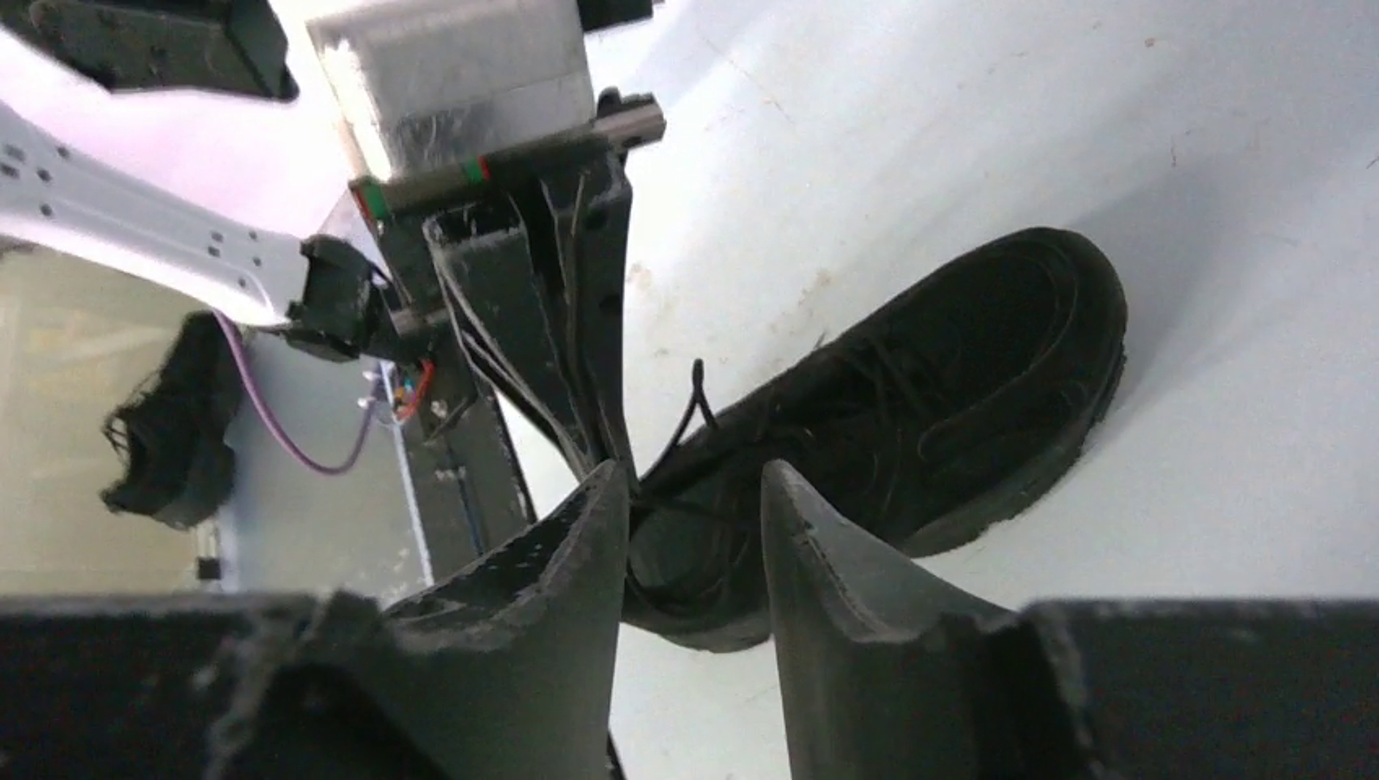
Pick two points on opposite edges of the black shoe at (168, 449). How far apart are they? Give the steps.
Physical span ≈ 25.7 cm
Opposite edges: (161, 523), (182, 324)
Span in the image = √((182 − 161)² + (523 − 324)²) = 200 px
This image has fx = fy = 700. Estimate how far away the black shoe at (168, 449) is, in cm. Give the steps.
Depth = focal length × physical span ÷ span in the image = 700 × 25.7 ÷ 200 = 90.0 cm
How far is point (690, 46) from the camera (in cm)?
51.7
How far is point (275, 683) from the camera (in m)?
0.03
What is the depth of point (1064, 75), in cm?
34.4
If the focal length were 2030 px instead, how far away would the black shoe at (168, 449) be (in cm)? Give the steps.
Depth = focal length × physical span ÷ span in the image = 2030 × 25.7 ÷ 200 = 260.9 cm
